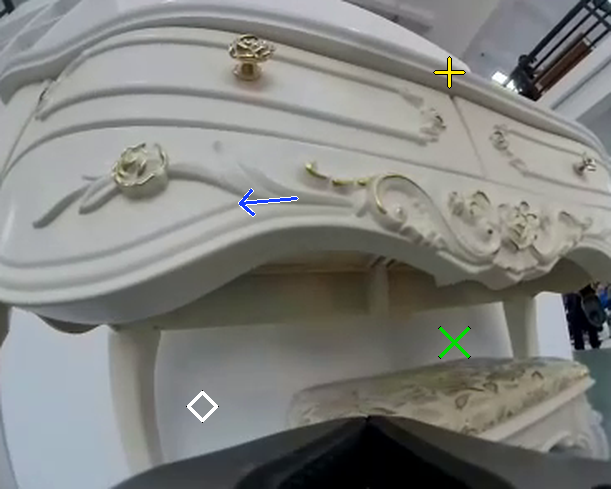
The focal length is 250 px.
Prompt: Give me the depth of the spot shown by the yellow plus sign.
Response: 22.3 cm from the camera.

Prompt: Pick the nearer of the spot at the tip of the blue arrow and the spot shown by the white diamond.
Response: It's the spot at the tip of the blue arrow.

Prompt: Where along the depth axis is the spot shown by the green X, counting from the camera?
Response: I'd say 54.0 cm.

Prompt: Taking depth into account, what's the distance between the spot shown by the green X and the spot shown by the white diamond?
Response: Roughly 62.7 cm in a straight line.

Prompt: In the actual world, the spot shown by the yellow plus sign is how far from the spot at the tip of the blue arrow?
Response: It comes to 26.7 cm.

